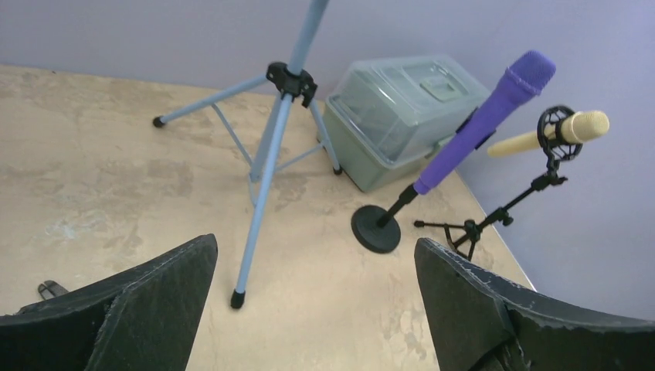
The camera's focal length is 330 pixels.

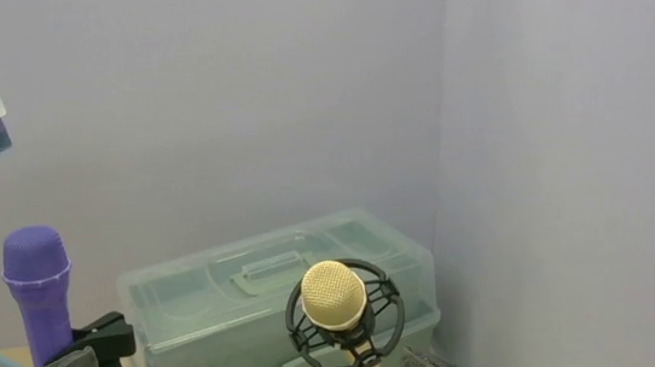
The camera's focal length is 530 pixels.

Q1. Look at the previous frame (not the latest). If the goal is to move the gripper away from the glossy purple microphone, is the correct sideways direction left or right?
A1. left

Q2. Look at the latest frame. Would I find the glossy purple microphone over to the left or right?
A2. left

